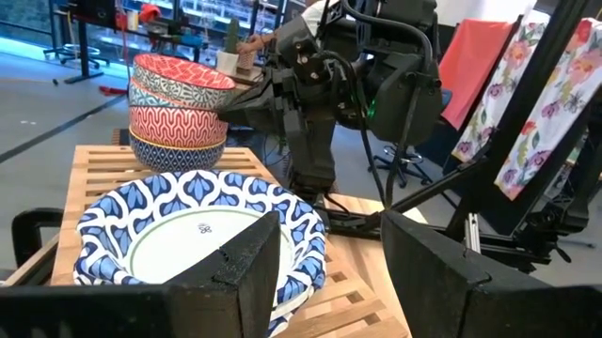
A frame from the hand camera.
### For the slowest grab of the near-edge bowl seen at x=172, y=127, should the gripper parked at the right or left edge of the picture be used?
Right.

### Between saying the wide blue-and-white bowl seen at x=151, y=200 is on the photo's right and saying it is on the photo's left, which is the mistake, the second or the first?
The first.

